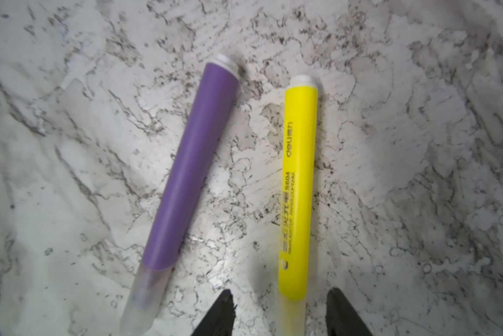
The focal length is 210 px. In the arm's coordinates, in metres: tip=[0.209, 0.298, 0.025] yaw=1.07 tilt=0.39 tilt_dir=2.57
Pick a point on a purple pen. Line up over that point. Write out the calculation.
Purple pen: at (190, 163)
Where the gripper would land: (283, 293)
Offset right in the picture: about -0.043 m
Offset up in the picture: about 0.058 m
Picture right, in the arm's axes = (cos(yaw), sin(yaw)) = (cos(1.07), sin(1.07)) = (0.480, 0.877)
Picture up, in the arm's axes = (-sin(yaw), cos(yaw)) = (-0.877, 0.480)
Move = offset right * picture right + offset up * picture up = -0.043 * (0.480, 0.877) + 0.058 * (-0.877, 0.480) = (-0.072, -0.010) m
New position = tip + move = (0.209, 0.298) + (-0.072, -0.010) = (0.137, 0.288) m
Distance to move = sqrt((-0.072)^2 + (-0.010)^2) = 0.073 m
Lined up already (within 0.02 m)? 0.073 >= 0.02, so no
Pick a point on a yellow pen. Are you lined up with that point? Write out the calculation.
Yellow pen: at (298, 182)
Where the gripper would land: (283, 293)
Offset right in the picture: about 0.006 m
Offset up in the picture: about 0.051 m
Picture right, in the arm's axes = (cos(yaw), sin(yaw)) = (cos(1.07), sin(1.07)) = (0.480, 0.877)
Picture up, in the arm's axes = (-sin(yaw), cos(yaw)) = (-0.877, 0.480)
Move = offset right * picture right + offset up * picture up = 0.006 * (0.480, 0.877) + 0.051 * (-0.877, 0.480) = (-0.042, 0.030) m
New position = tip + move = (0.209, 0.298) + (-0.042, 0.030) = (0.167, 0.328) m
Distance to move = sqrt((-0.042)^2 + 0.030^2) = 0.052 m
Lined up (within 0.02 m)? 0.052 >= 0.02, so no
